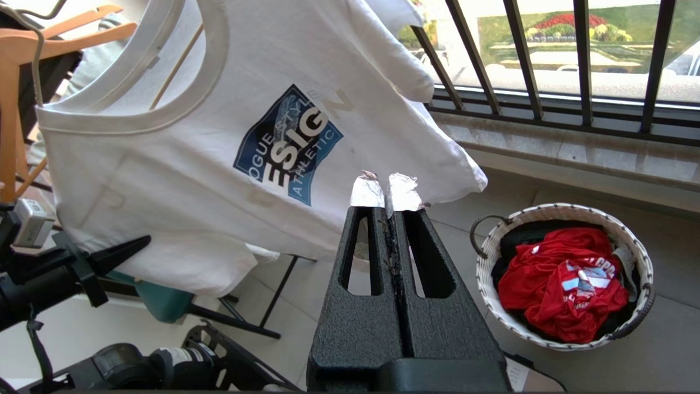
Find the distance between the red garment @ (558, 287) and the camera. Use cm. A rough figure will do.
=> About 84 cm from the camera.
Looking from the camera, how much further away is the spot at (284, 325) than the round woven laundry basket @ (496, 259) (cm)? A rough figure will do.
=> The gap is 59 cm.
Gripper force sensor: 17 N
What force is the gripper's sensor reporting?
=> The gripper force sensor reads 17 N.
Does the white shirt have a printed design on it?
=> Yes, it does.
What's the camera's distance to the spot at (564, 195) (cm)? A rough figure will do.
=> 122 cm from the camera.
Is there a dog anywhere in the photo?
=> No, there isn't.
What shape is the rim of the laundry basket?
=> Round
